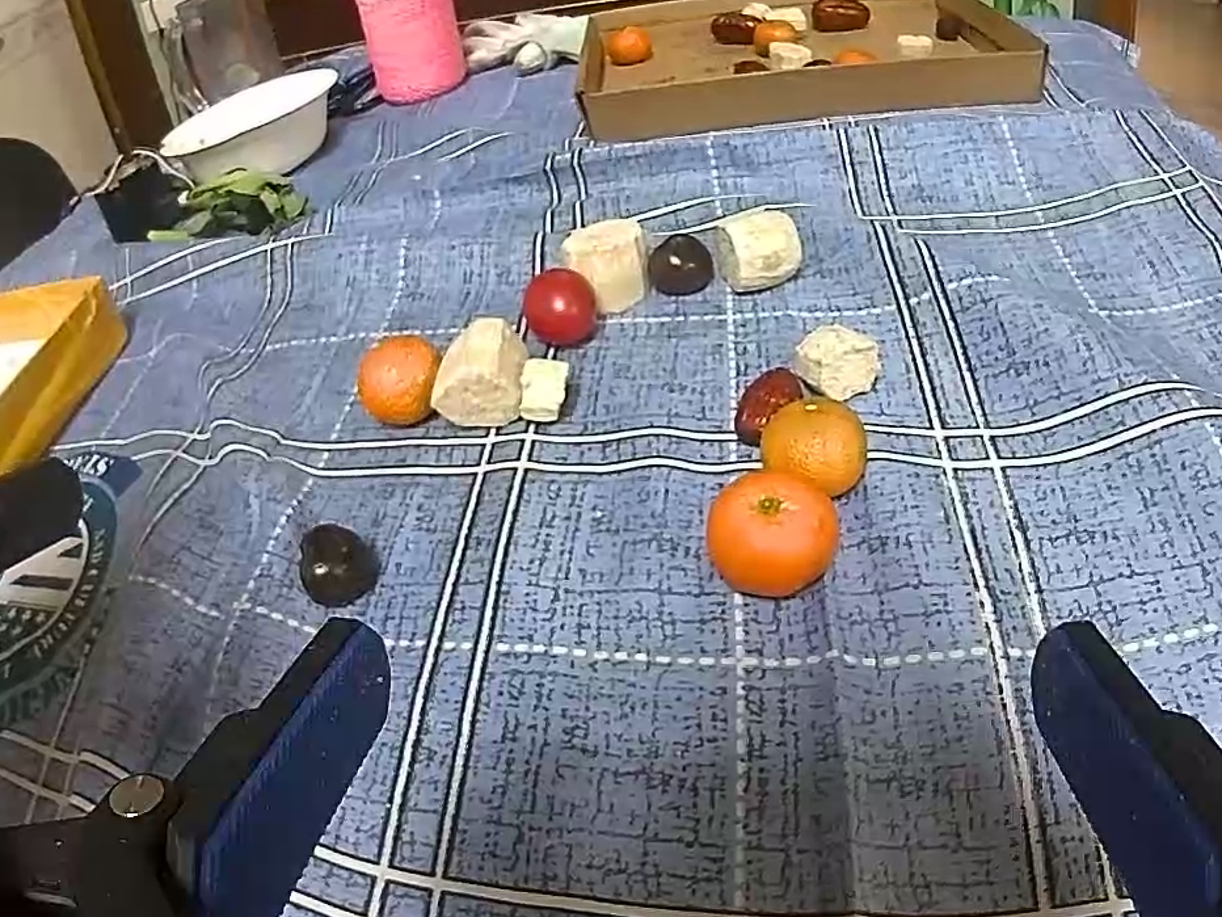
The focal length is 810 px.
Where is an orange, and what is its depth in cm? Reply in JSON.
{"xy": [772, 530], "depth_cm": 20.5}
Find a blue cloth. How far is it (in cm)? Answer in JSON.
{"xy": [685, 903], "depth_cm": 15.3}
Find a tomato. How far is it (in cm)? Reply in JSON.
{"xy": [561, 311], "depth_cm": 30.8}
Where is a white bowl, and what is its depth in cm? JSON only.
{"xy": [269, 127], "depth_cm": 48.2}
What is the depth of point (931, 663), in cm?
19.4
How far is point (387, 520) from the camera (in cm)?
25.6
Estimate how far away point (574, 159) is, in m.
0.42
